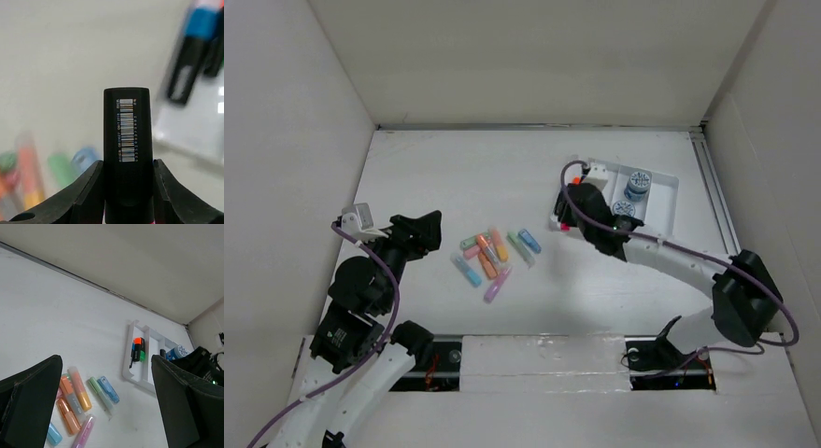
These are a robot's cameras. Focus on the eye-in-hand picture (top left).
**I need the actual distance from the marker near (x=128, y=137) to the spot at pixel (x=58, y=122), not the on-screen one. Give it in mm. Roughly is fine.**
214 mm

**Estimate the real-world distance between the spot at pixel (x=40, y=167) and the spot at pixel (x=218, y=158). Give it in mm. Roughly is fine.**
209 mm

**Check if the spot at pixel (x=58, y=122) is closer to camera than the marker near (x=128, y=137). True or false?**
false

**Estimate the true distance between the spot at pixel (x=165, y=91) and the spot at pixel (x=203, y=120). Give it in mm. Roughly is fine.**
52 mm

